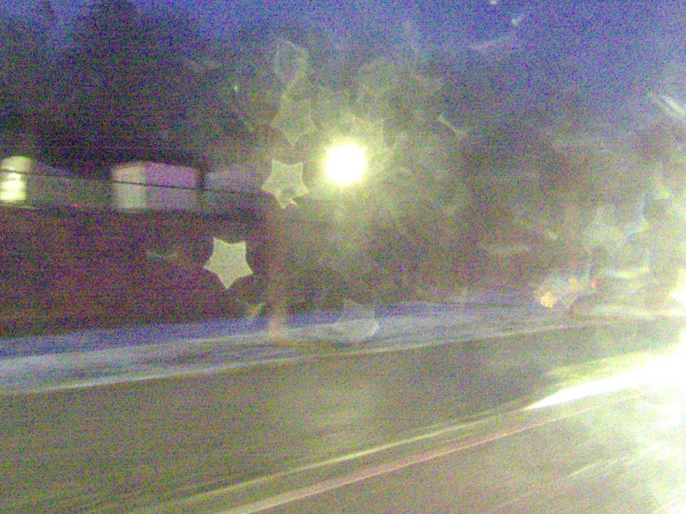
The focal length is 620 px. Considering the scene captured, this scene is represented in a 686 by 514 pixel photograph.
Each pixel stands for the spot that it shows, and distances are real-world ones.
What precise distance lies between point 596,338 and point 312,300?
17.3 meters

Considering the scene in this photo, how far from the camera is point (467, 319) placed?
17791 mm

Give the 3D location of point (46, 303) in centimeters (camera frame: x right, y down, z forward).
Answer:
(-842, 128, 1690)

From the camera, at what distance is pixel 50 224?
1721 centimetres

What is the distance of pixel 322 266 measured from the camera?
29.0 meters

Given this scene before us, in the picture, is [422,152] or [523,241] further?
[422,152]

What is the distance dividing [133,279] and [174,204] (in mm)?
6893

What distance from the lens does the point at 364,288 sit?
94.8 ft

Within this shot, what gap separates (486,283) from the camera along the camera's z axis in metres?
29.7

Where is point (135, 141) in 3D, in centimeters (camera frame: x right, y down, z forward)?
(-1301, -700, 3786)

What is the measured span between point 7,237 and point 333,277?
1617cm

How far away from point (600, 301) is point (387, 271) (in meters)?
8.60

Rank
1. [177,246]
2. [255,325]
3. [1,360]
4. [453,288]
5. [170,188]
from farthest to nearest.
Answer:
[453,288] > [170,188] > [177,246] > [255,325] > [1,360]

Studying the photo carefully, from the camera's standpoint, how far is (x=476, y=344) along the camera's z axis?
420 inches

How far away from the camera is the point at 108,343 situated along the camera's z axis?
1207 centimetres

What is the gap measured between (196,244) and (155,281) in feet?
7.91

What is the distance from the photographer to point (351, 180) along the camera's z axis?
3224cm

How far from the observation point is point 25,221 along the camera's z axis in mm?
16585

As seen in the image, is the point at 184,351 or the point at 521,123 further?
the point at 521,123

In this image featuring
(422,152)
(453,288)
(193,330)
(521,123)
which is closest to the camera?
(193,330)

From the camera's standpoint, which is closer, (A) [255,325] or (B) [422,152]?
(A) [255,325]

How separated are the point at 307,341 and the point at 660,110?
2205 centimetres

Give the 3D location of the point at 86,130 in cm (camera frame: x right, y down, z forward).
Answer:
(-1629, -777, 3802)
